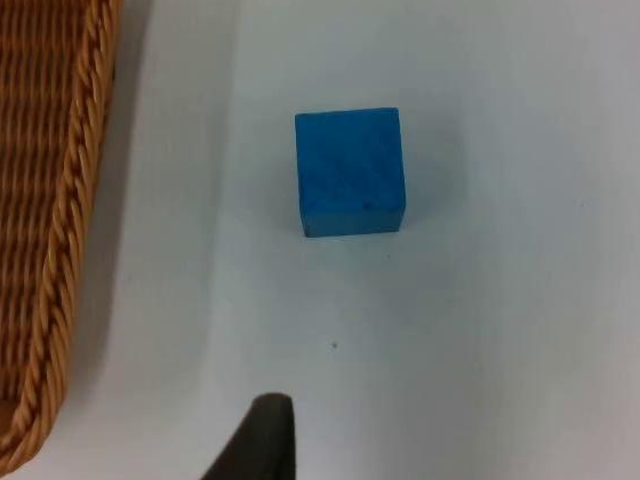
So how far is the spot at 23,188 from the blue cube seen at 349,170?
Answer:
17.3 cm
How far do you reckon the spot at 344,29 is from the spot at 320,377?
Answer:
19.5 cm
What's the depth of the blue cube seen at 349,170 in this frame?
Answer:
32.2 cm
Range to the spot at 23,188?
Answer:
36.6 cm
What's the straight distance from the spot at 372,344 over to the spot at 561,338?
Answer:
9.5 cm
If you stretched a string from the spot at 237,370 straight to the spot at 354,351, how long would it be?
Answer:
6.0 cm
